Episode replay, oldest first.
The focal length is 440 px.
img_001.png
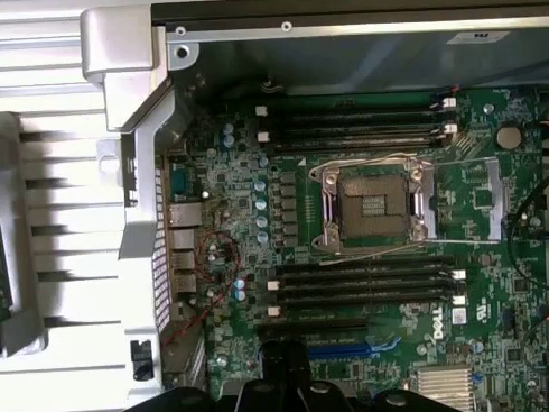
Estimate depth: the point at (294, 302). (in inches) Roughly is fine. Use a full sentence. The point at (294, 302) is at a depth of 14 inches.
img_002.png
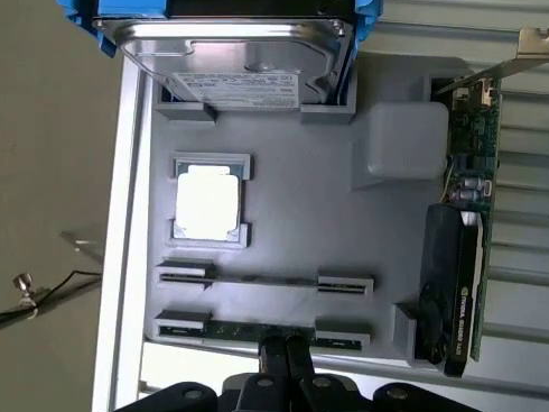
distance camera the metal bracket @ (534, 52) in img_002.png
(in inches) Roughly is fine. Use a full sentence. Seen from the camera, the metal bracket @ (534, 52) in img_002.png lies at a depth of 7 inches.
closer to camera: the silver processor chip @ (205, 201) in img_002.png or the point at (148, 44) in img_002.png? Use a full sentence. The silver processor chip @ (205, 201) in img_002.png and the point at (148, 44) in img_002.png differ in depth, and the closer of them is the point at (148, 44) in img_002.png.
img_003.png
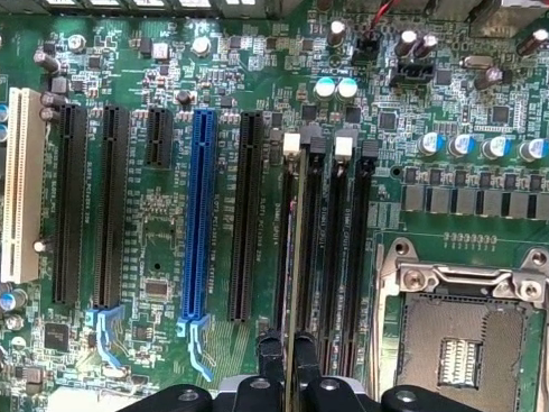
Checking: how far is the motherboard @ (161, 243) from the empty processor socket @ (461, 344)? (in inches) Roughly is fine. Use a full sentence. A straight line from the motherboard @ (161, 243) to the empty processor socket @ (461, 344) would be 5 inches long.
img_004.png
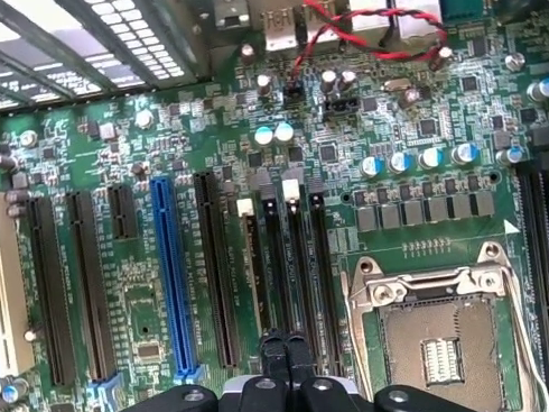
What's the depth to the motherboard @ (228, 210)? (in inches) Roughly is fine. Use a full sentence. The motherboard @ (228, 210) sits 8 inches from the camera.
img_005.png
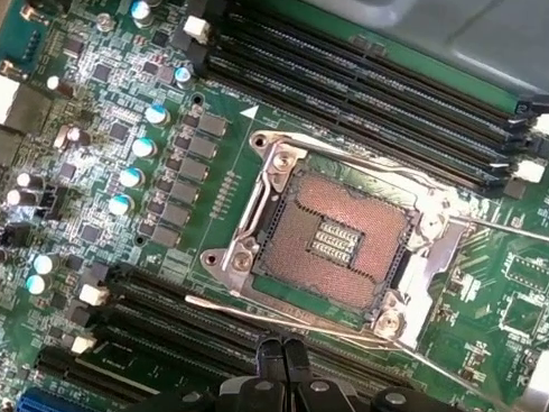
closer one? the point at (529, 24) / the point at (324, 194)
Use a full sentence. For the point at (529, 24) versus the point at (324, 194), closer to the camera is the point at (529, 24).
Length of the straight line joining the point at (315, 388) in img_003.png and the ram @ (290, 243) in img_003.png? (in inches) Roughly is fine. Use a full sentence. Going straight from the point at (315, 388) in img_003.png to the ram @ (290, 243) in img_003.png covers 3 inches.
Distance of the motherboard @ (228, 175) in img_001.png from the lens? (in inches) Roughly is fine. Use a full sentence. Along the camera's viewing axis, the motherboard @ (228, 175) in img_001.png is 14 inches out.
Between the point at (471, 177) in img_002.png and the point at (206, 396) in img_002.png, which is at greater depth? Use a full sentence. Out of the point at (471, 177) in img_002.png and the point at (206, 396) in img_002.png, the one further from the camera is the point at (471, 177) in img_002.png.
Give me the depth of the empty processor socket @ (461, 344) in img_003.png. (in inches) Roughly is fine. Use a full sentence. The distance from the camera to the empty processor socket @ (461, 344) in img_003.png is 7 inches.
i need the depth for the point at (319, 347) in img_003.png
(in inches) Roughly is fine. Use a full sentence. Relative to the camera, the point at (319, 347) in img_003.png sits at a depth of 8 inches.
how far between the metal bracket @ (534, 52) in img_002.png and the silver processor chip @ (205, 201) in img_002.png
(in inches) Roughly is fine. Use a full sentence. Measured in 3D, the distance from the metal bracket @ (534, 52) in img_002.png to the silver processor chip @ (205, 201) in img_002.png is 8 inches.
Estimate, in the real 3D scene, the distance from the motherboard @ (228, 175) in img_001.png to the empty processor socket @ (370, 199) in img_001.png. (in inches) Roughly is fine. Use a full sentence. The segment joining the motherboard @ (228, 175) in img_001.png and the empty processor socket @ (370, 199) in img_001.png has a length of 5 inches.
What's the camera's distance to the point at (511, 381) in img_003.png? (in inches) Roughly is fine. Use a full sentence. The point at (511, 381) in img_003.png lies at roughly 7 inches from the camera.
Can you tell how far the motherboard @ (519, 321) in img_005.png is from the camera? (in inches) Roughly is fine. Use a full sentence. The depth of the motherboard @ (519, 321) in img_005.png is 8 inches.
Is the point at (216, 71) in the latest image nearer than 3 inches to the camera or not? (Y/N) N
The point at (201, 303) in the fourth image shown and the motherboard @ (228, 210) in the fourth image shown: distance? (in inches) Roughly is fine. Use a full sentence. The segment joining the point at (201, 303) in the fourth image shown and the motherboard @ (228, 210) in the fourth image shown has a length of 2 inches.
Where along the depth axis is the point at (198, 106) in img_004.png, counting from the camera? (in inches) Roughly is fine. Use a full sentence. The estimated depth of the point at (198, 106) in img_004.png from the camera is 8 inches.
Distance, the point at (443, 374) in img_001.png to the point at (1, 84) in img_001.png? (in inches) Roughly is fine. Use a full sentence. The point at (443, 374) in img_001.png and the point at (1, 84) in img_001.png are 17 inches apart.
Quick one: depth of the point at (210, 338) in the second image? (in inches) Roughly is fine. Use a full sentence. The point at (210, 338) in the second image has a depth from the camera of 11 inches.
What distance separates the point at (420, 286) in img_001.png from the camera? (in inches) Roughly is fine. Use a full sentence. The z-distance from the camera to the point at (420, 286) in img_001.png is 14 inches.
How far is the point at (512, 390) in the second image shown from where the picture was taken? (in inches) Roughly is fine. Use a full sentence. Seen from the camera, the point at (512, 390) in the second image shown lies at a depth of 12 inches.
